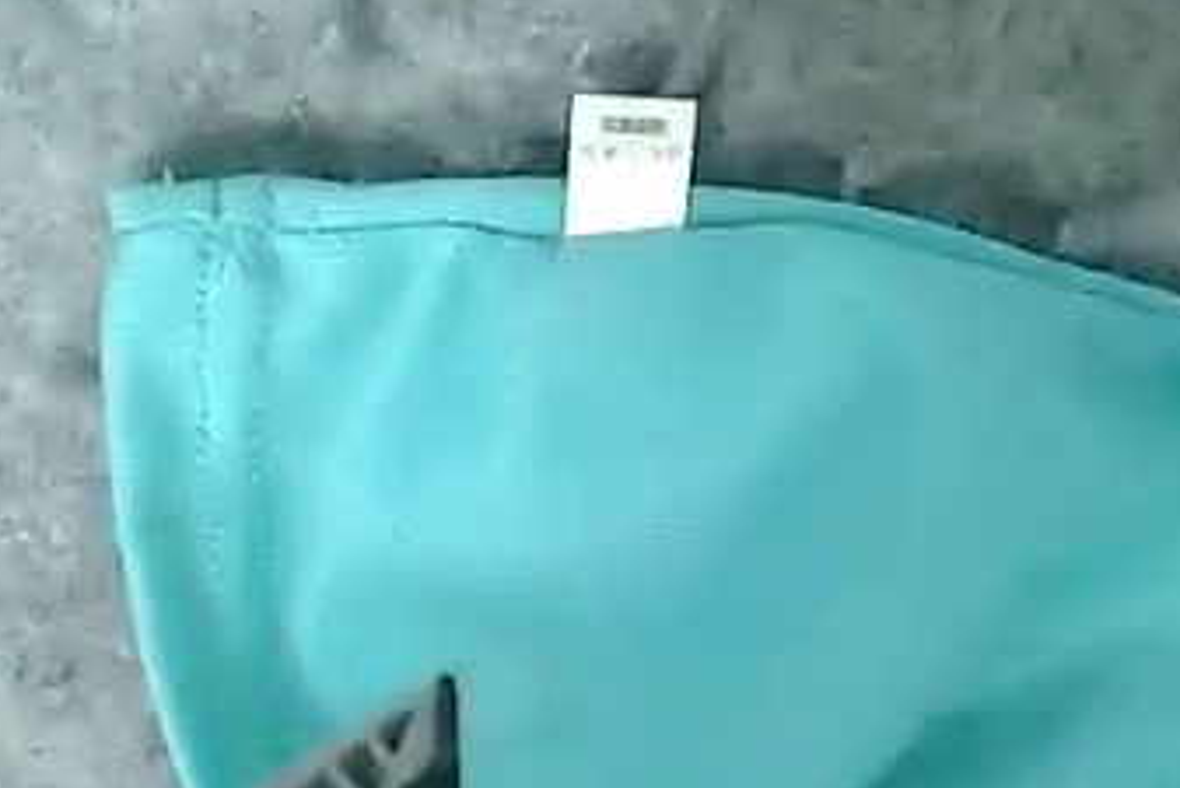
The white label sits 17cm from the camera.
